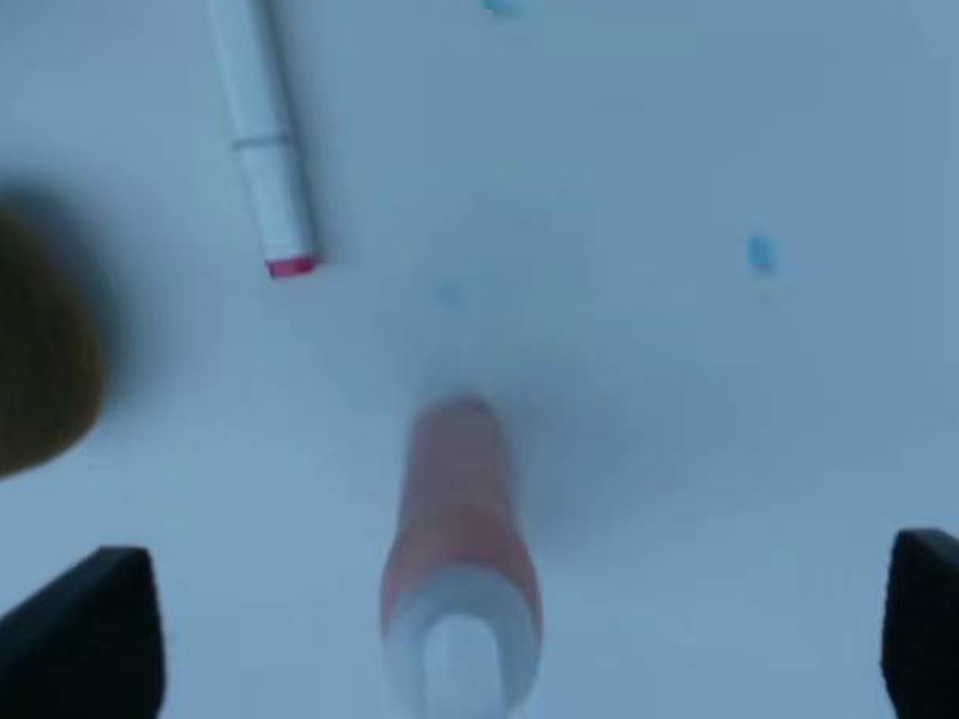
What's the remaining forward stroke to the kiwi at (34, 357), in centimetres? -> It's 12.1 centimetres.
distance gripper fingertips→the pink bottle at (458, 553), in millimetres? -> It's 72 millimetres.
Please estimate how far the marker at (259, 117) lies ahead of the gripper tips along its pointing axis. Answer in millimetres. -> Approx. 157 millimetres.
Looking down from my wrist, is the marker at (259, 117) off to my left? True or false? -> true
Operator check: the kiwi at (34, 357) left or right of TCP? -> Left!
